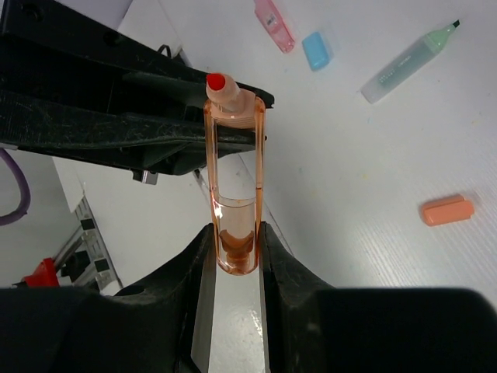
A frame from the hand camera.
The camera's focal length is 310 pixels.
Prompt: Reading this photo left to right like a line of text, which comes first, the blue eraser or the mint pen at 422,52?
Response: the blue eraser

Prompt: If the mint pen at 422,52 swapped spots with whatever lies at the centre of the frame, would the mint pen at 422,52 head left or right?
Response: left

